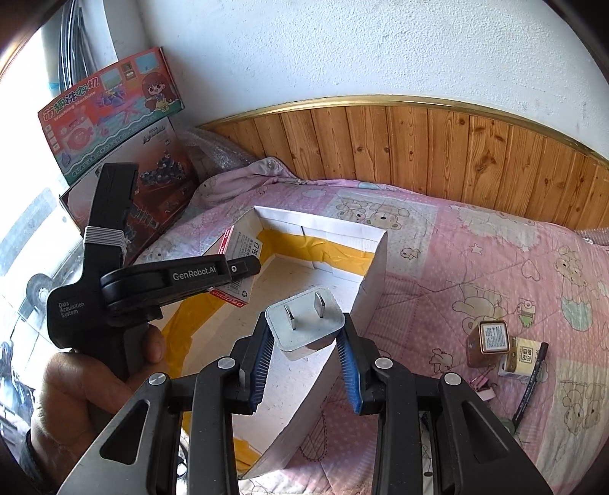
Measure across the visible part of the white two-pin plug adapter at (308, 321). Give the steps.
Physical span ≈ 3.2 cm
Edges: (274, 337), (339, 308)
Span in pixels = √((339 − 274)² + (337 − 308)²) = 71 px
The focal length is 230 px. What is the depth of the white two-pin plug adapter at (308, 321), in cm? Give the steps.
Distance from the camera = focal length × physical span / span in pixels = 230 × 3.2 / 71 = 10.4 cm
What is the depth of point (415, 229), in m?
0.427
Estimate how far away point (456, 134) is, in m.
0.357
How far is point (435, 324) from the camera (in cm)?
28.9
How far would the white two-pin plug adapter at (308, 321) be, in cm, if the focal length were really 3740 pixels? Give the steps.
Distance from the camera = focal length × physical span / span in pixels = 3740 × 3.2 / 71 = 168.6 cm
